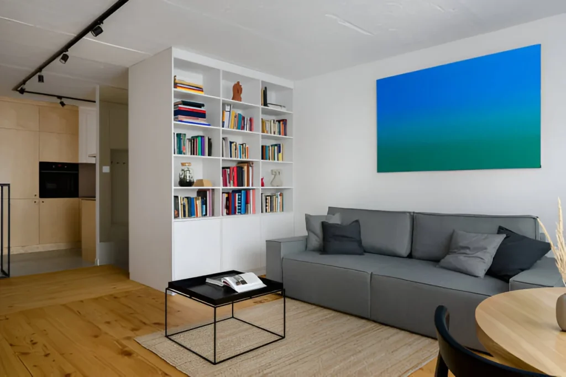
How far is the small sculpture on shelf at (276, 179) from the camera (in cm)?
549.6
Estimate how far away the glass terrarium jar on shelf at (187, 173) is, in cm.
450.0
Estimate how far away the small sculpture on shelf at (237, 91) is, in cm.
494.1
